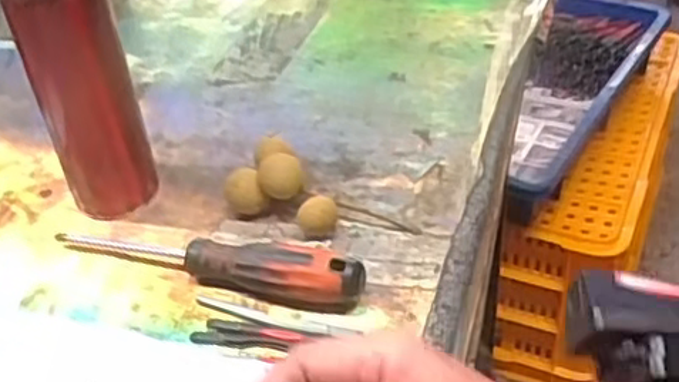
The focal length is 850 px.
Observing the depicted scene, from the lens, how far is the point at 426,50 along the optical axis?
2.270 feet

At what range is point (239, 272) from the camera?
49.6 cm

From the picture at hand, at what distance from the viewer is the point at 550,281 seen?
1004 mm

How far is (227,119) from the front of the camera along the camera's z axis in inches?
25.43

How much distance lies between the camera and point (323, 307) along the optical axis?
481mm

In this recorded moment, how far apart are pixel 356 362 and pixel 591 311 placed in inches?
3.70

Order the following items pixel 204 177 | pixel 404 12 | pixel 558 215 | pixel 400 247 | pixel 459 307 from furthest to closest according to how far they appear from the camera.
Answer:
pixel 558 215 → pixel 404 12 → pixel 204 177 → pixel 400 247 → pixel 459 307

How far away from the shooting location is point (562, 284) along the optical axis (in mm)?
997

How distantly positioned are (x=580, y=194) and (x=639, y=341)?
69.9 cm

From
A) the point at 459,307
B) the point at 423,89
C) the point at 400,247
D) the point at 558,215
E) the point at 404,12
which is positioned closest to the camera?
the point at 459,307

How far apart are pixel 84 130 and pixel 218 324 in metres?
0.156

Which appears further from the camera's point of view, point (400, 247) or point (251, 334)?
point (400, 247)

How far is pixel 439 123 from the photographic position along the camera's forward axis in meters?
0.620

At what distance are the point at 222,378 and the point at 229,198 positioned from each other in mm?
140

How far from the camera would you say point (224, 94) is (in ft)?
2.215

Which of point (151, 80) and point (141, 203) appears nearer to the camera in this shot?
point (141, 203)

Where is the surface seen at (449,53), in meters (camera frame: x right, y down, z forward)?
(0.088, -0.110, 0.687)

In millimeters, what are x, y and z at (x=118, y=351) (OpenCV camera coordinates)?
(-120, 87, 457)

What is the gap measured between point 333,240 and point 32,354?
190 millimetres

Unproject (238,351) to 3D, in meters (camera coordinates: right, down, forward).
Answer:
(-0.056, 0.089, 0.467)

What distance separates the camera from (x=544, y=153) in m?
1.049

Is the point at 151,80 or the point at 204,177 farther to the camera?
the point at 151,80
